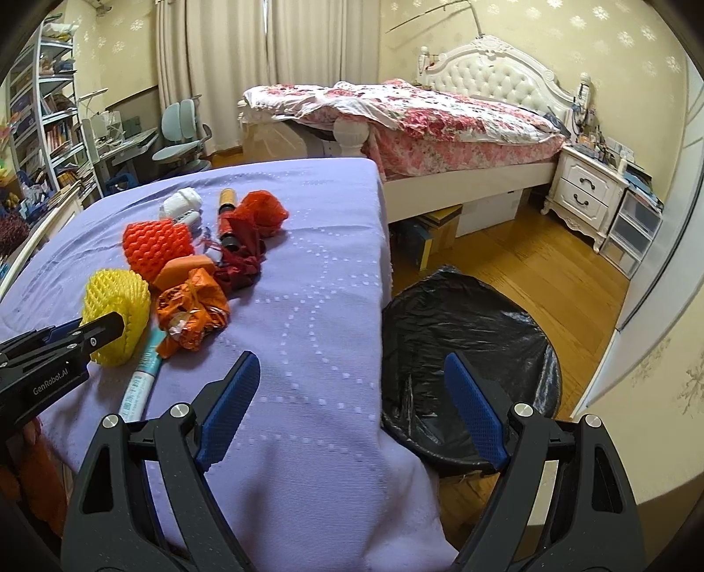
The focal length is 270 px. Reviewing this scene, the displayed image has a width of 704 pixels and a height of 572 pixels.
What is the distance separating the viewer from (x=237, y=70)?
1.906m

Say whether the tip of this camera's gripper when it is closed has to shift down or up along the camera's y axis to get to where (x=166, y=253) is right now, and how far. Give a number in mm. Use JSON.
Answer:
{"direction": "up", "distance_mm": 63}

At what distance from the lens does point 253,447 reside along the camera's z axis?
4.67 inches

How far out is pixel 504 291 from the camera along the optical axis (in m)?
1.041

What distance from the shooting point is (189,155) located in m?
1.983

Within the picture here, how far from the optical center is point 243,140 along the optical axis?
1973 mm

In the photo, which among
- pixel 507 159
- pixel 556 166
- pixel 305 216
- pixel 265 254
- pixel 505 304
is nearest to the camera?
pixel 265 254

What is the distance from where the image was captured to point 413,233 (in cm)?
108.3

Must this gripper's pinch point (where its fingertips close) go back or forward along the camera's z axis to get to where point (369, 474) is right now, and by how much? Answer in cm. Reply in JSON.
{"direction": "back", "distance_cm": 1.9}

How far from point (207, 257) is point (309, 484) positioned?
0.183 meters

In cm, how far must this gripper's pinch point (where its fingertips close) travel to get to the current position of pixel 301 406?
4.4

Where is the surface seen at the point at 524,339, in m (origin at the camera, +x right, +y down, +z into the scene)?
(0.251, 0.081, 0.336)

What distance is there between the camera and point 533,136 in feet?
3.398

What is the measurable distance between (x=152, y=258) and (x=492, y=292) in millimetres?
432

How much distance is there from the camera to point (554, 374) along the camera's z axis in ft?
0.889

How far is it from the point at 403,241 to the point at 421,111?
0.569m

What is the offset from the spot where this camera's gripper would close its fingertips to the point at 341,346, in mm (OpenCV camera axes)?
(-8, 3, 37)

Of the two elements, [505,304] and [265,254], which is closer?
[265,254]

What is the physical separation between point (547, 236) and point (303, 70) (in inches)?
110.95

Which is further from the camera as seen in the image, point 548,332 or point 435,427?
point 548,332

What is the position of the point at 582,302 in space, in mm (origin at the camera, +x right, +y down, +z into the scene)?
(1124, 92, 979)

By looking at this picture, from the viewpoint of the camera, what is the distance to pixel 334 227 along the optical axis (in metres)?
0.267

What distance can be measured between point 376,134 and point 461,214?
70.0 centimetres

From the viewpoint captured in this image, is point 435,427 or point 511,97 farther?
point 511,97

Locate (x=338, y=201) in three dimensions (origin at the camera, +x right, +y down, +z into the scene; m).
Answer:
(-0.018, -0.098, 0.311)

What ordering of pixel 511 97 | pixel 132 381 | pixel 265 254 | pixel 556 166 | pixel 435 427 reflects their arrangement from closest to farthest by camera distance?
pixel 132 381 < pixel 265 254 < pixel 435 427 < pixel 556 166 < pixel 511 97

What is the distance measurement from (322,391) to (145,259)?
0.181m
